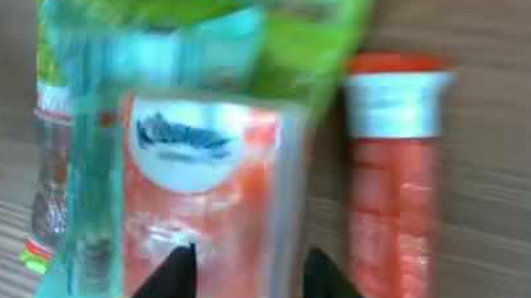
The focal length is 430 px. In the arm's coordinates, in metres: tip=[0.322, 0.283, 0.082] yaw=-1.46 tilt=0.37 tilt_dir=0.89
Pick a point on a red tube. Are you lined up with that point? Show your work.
Red tube: pixel (398, 81)
Spot straight below the gripper: (307, 157)
Offset right in the picture ≈ 0.034 m
Offset up in the picture ≈ 0.035 m
Picture right, in the arm's axes = (cos(yaw), sin(yaw)) = (cos(-1.46), sin(-1.46)) = (0.111, -0.994)
Picture up, in the arm's axes = (-sin(yaw), cos(yaw)) = (0.994, 0.111)
Move = offset right * picture right + offset up * picture up = 0.034 * (0.111, -0.994) + 0.035 * (0.994, 0.111) = (0.039, -0.030) m
Target = tip + move = (0.322, 0.283) + (0.039, -0.030) = (0.361, 0.253) m
Distance to move = sqrt(0.039^2 + (-0.030)^2) = 0.049 m
Lined up (within 0.02 m)? 0.049 >= 0.02, so no
